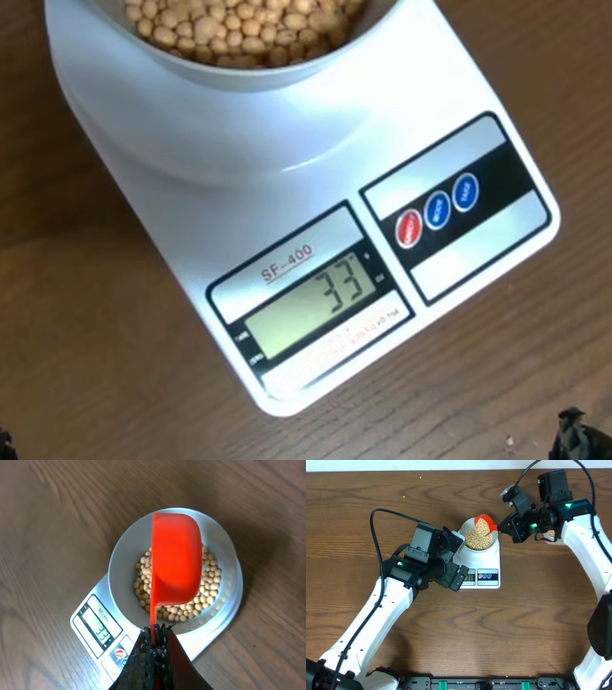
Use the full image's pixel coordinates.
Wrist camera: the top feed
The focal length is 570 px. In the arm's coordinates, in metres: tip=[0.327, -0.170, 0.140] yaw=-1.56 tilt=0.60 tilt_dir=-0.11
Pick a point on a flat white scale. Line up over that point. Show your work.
Flat white scale: at (158, 236)
Spot straight below the gripper: (254, 387)
Gap right in the picture ≈ -0.037 m
Gap up in the picture ≈ 0.056 m
Picture right, in the arm's axes = (cos(yaw), sin(yaw)) = (cos(-1.56), sin(-1.56)) = (0.011, -1.000)
Picture up, in the arm's axes = (-sin(yaw), cos(yaw)) = (1.000, 0.011)
Move = gap right · picture right + gap up · picture up = -0.037 · (0.011, -1.000) + 0.056 · (1.000, 0.011) = (0.056, 0.038) m
Goal = tip + move = (0.327, -0.170) + (0.056, 0.038) = (0.383, -0.132) m
Length of the move = √(0.056² + 0.038²) = 0.068 m
Lined up before moving (within 0.02 m)? 0.068 ≥ 0.02, so no
